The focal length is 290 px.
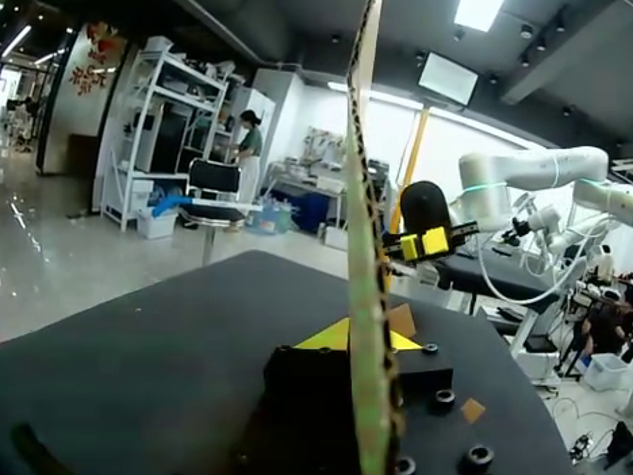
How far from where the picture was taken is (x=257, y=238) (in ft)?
11.84

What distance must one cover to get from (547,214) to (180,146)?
11.076 ft

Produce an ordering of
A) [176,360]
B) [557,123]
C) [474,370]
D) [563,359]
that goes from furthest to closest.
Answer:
[557,123]
[563,359]
[474,370]
[176,360]

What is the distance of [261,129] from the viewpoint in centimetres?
433.5

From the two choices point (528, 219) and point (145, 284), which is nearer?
point (528, 219)

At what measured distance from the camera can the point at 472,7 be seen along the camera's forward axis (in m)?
1.28

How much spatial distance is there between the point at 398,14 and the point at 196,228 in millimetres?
3769

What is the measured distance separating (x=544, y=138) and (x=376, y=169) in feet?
10.08

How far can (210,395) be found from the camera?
263 mm

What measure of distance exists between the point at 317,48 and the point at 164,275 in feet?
14.73

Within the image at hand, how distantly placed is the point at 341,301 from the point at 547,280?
5.745 ft

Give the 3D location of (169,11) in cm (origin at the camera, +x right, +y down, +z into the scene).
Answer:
(-237.6, -321.7, 283.0)

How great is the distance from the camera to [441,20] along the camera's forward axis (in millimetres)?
2603

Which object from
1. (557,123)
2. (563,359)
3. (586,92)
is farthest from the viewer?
(557,123)

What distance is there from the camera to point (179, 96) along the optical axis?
2519 mm

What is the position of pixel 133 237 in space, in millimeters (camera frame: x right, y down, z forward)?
(-1790, 36, 2365)

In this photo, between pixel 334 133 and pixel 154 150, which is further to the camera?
pixel 334 133

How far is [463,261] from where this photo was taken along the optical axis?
138.1 cm

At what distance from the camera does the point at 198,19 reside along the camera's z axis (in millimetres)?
3012

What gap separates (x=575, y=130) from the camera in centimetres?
323.3

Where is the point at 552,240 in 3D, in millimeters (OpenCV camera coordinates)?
(1209, 40, 1111)

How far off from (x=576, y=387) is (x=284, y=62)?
6.00 meters

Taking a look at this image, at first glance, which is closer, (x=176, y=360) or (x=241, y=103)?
(x=176, y=360)
